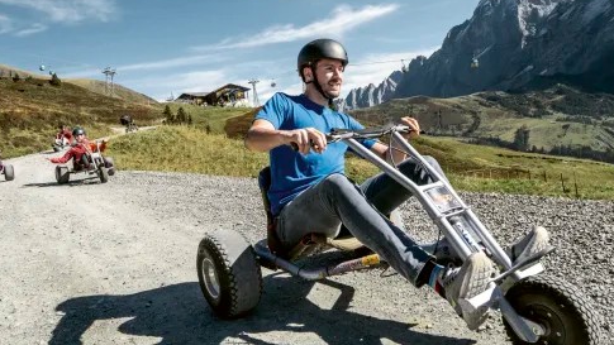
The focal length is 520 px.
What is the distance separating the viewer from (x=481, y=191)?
59.2 ft

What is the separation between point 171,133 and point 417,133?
112ft

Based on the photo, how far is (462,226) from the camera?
437 cm

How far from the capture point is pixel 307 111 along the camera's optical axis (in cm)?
574

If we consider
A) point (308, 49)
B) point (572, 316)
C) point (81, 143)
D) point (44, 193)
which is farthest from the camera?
point (81, 143)

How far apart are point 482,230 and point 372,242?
0.94m

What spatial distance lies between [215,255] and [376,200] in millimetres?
1825

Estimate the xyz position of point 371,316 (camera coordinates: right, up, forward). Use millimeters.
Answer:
(694, -1549, 5566)

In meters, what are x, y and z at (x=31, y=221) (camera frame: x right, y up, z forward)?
(-6.48, -1.16, 12.21)

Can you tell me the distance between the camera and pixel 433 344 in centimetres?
480

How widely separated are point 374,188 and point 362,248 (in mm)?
669

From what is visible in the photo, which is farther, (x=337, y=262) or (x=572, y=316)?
(x=337, y=262)

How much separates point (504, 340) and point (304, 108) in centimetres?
311

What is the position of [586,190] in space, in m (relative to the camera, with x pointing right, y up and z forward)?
(10.36, -0.65, 19.04)

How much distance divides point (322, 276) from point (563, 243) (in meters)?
5.20

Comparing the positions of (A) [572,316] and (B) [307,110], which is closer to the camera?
(A) [572,316]

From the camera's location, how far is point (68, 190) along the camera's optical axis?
1866cm

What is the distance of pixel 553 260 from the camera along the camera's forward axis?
744 centimetres

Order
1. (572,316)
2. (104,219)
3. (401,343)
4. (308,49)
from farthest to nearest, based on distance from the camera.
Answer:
1. (104,219)
2. (308,49)
3. (401,343)
4. (572,316)

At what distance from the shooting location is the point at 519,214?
1160 cm

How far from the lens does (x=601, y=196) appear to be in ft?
57.7

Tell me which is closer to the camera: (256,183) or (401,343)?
(401,343)

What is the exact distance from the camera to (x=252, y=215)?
40.0 feet
